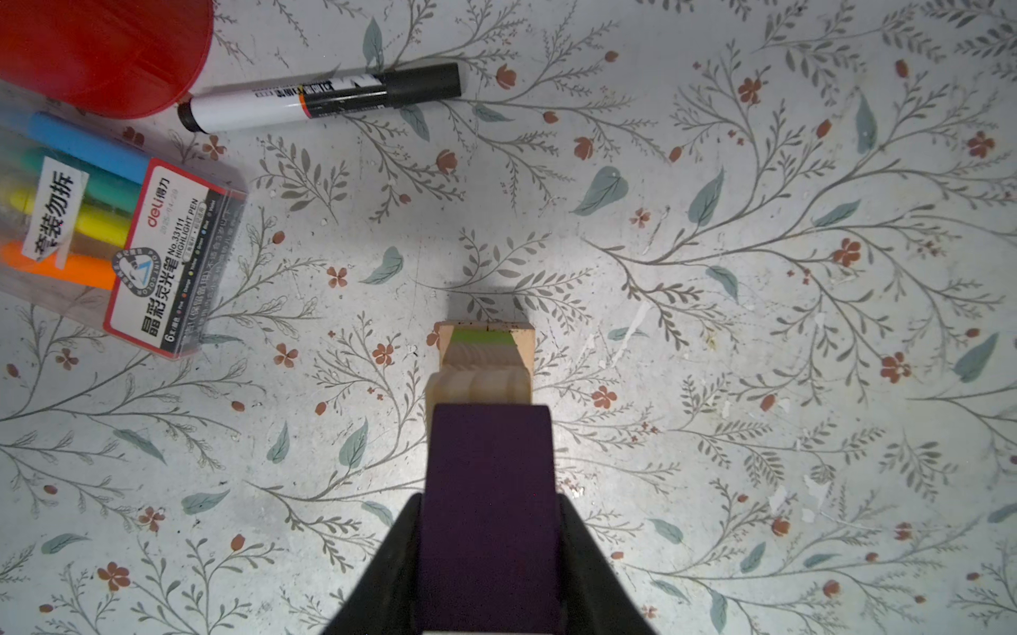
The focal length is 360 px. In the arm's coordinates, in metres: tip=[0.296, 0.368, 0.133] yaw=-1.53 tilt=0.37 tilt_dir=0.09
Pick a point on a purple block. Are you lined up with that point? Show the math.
Purple block: pixel (489, 512)
Spot straight below the gripper: (486, 513)
Offset right in the picture ≈ 0.001 m
Offset up in the picture ≈ 0.012 m
Picture right, in the arm's axes = (cos(yaw), sin(yaw)) = (cos(-1.53), sin(-1.53)) = (0.041, -0.999)
Picture up, in the arm's axes = (-sin(yaw), cos(yaw)) = (0.999, 0.041)
Move = offset right * picture right + offset up * picture up = 0.001 * (0.041, -0.999) + 0.012 * (0.999, 0.041) = (0.012, -0.001) m
Target = tip + move = (0.296, 0.368) + (0.012, -0.001) = (0.308, 0.367) m
Length of the move = sqrt(0.012^2 + (-0.001)^2) = 0.012 m
Lined up (within 0.02 m)? 0.012 < 0.02, so yes
